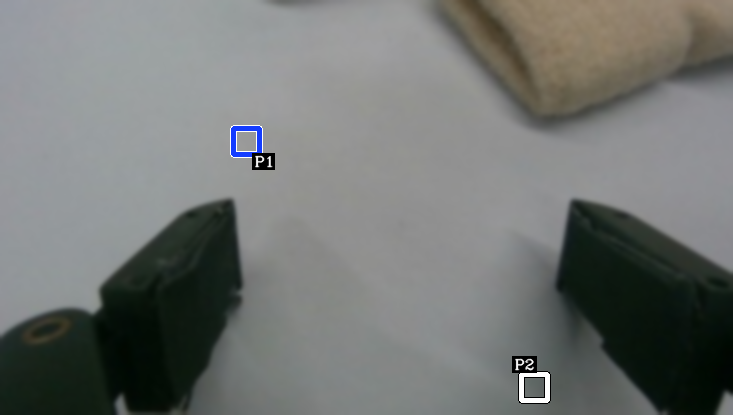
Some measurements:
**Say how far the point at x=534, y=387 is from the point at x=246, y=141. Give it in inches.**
approximately 4.1 inches

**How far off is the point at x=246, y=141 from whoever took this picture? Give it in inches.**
approximately 5.1 inches

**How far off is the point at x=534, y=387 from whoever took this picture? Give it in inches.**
approximately 3.8 inches

